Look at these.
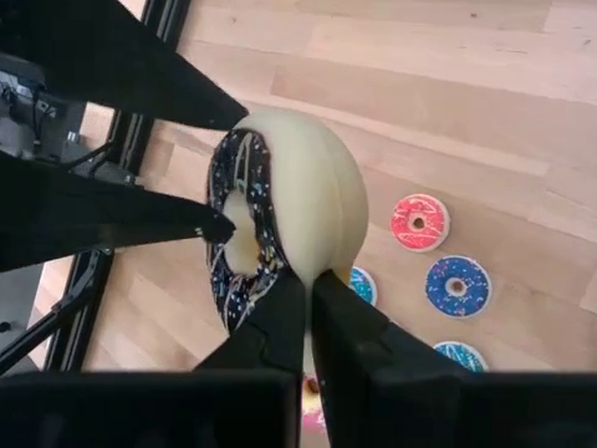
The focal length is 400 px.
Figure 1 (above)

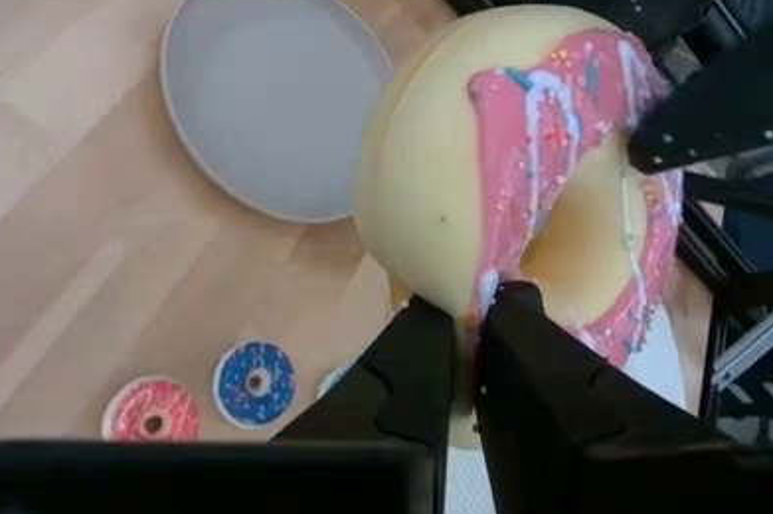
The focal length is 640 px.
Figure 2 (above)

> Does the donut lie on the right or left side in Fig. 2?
left
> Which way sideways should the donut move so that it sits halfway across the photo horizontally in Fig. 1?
left
